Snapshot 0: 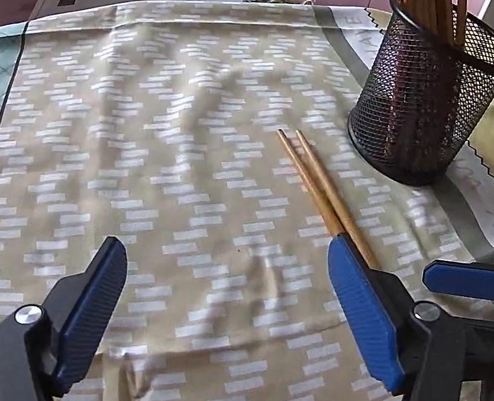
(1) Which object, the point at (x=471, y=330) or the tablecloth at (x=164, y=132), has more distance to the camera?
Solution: tablecloth at (x=164, y=132)
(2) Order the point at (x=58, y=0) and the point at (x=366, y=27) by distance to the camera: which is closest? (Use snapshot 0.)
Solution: point at (x=366, y=27)
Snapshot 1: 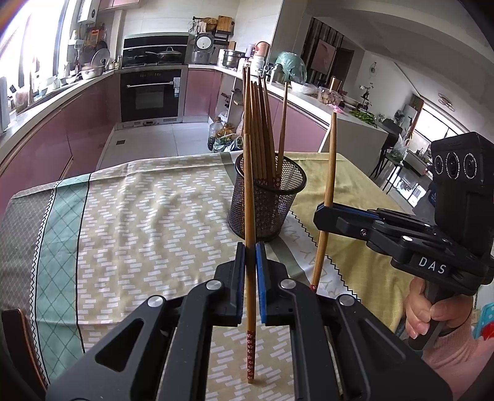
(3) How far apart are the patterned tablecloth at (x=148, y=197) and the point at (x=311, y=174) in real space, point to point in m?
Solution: 0.351
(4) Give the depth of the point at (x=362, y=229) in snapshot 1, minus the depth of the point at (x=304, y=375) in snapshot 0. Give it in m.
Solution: -0.031
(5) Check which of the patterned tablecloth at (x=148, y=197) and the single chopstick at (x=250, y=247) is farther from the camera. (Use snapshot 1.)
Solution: patterned tablecloth
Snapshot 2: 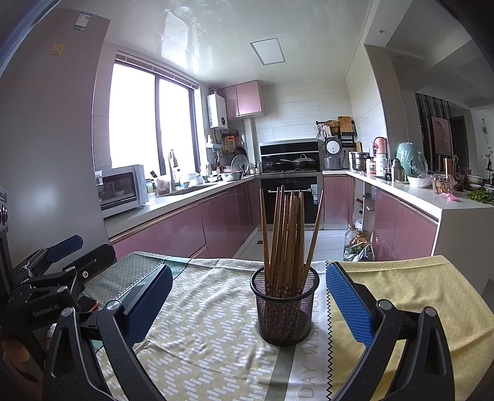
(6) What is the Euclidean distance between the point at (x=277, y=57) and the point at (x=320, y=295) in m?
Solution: 2.484
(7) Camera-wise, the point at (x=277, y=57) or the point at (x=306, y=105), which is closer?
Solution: point at (x=277, y=57)
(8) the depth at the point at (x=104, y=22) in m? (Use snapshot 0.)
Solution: 0.263
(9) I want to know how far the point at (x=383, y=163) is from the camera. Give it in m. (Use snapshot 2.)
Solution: 1.399
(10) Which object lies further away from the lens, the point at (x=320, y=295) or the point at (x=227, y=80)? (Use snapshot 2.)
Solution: point at (x=227, y=80)
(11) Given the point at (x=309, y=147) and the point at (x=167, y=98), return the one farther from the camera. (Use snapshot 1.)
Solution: point at (x=167, y=98)
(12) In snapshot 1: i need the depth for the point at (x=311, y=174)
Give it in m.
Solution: 0.431
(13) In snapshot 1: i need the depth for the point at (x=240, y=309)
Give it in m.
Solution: 0.070
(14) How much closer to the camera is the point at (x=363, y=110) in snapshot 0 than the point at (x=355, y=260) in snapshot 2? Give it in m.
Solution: 0.962
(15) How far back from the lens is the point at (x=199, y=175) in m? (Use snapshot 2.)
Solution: 2.223
